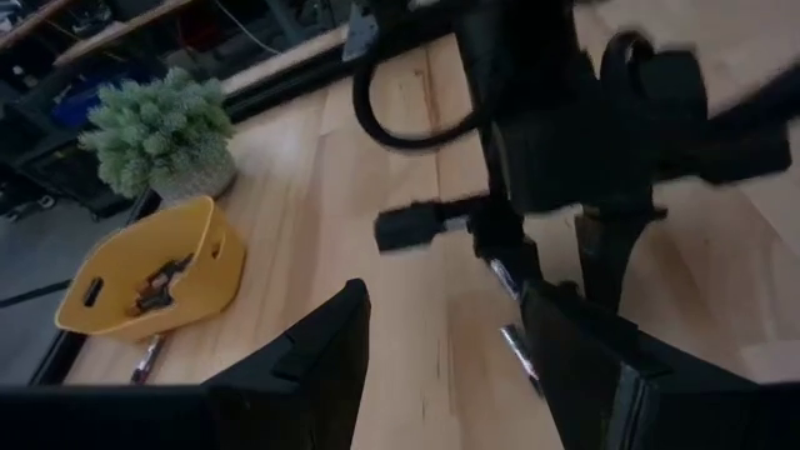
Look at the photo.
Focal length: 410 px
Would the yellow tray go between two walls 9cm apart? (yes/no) no
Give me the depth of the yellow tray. approx. 39.2cm
